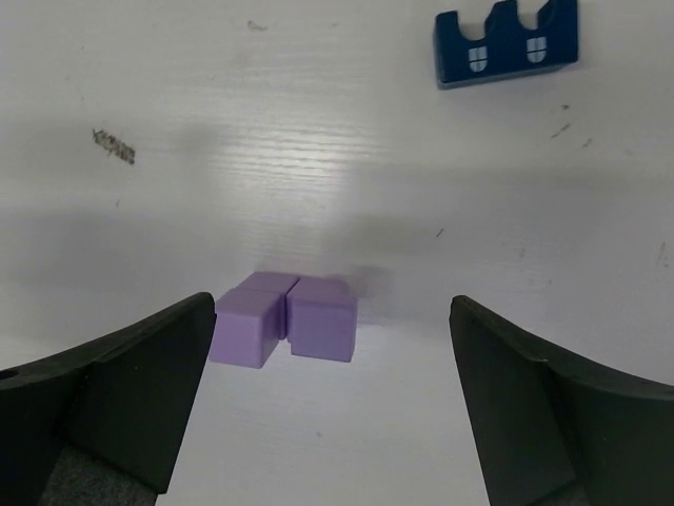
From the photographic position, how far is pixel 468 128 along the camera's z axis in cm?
21.8

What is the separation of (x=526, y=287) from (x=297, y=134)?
0.511ft

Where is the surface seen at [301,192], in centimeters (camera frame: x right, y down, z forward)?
(-2.6, -3.4, 24.2)

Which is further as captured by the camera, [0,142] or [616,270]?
[0,142]

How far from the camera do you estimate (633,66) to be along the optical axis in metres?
0.199

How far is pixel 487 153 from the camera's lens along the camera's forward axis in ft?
0.721

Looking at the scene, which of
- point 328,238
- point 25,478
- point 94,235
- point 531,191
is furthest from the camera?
point 94,235

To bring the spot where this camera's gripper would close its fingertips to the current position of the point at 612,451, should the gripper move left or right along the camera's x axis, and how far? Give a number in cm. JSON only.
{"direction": "right", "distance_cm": 4.4}

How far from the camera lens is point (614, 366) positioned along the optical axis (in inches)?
9.32

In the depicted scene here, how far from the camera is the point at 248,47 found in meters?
0.226

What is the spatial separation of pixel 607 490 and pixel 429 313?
0.604 feet

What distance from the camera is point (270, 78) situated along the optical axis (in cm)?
22.9

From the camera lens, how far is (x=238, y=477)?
304 millimetres

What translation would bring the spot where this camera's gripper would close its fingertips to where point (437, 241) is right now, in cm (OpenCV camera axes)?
(5.8, -2.4, 8.7)

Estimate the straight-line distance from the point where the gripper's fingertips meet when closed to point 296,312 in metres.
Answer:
0.052

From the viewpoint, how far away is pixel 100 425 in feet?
0.269

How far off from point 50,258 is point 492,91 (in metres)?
0.302

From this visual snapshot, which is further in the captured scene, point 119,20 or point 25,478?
point 119,20

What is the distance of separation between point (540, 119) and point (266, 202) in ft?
0.514

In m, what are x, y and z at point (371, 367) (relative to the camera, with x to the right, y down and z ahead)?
(0.016, 0.075, 0.263)

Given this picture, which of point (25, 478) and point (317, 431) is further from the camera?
point (317, 431)

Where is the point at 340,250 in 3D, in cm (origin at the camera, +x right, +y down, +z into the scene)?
(-0.3, 0.0, 24.7)

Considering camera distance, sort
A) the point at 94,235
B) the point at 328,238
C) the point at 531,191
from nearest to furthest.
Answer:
the point at 531,191 < the point at 328,238 < the point at 94,235

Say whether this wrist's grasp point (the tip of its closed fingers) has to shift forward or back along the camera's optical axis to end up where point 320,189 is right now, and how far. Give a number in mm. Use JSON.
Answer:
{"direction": "forward", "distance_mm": 90}

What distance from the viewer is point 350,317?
0.195 metres

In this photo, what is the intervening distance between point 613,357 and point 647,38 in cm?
16.8

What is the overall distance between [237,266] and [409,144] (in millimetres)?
128
